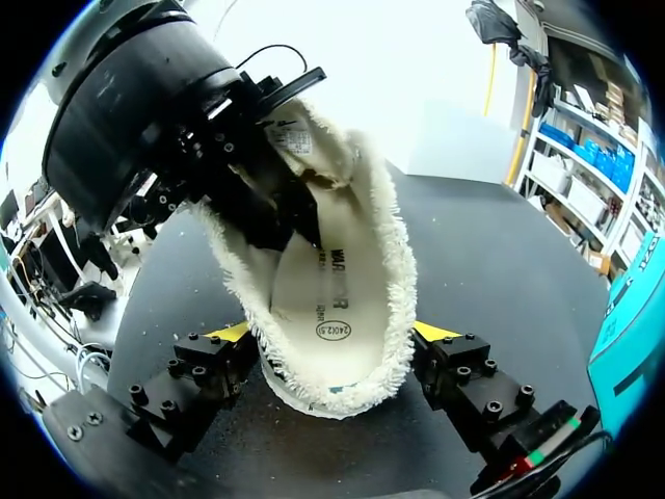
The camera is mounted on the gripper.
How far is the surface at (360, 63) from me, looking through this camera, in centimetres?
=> Roughly 108.7 centimetres.
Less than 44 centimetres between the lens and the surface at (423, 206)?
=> yes
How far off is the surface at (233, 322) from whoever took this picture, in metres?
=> That's 0.123 metres.
